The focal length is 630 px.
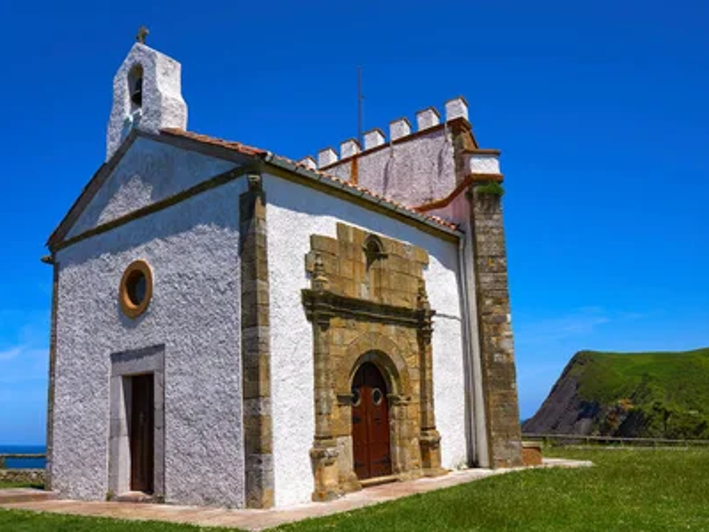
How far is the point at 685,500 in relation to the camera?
342 inches

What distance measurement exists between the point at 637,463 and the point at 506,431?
8.19 ft

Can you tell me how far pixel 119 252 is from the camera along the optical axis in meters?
12.0

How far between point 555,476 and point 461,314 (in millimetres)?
4156

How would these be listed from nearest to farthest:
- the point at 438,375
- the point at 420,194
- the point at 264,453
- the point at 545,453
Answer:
the point at 264,453 < the point at 438,375 < the point at 420,194 < the point at 545,453

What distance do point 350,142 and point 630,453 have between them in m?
10.9

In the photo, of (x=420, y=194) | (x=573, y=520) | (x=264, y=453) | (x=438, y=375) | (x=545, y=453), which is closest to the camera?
(x=573, y=520)

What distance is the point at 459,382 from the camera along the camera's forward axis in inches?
544

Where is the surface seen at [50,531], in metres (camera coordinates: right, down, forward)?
(-3.93, 3.43, 7.77)

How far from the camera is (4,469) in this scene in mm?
18205

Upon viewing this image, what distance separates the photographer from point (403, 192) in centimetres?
1643

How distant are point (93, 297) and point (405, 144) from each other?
28.6 ft

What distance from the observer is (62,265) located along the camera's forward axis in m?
13.4

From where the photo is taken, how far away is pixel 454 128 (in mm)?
15673

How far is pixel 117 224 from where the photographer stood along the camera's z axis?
1214 centimetres

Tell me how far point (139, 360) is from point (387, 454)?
4.86 meters

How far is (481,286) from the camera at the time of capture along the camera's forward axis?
14195 mm

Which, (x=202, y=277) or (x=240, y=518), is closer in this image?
(x=240, y=518)

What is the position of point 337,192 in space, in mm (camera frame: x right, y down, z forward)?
(-316, -1309, 11357)

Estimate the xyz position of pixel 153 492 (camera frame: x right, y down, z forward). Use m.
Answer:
(-3.47, 3.90, 10.55)

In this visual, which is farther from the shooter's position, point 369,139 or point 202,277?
point 369,139

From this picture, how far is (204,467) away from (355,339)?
131 inches
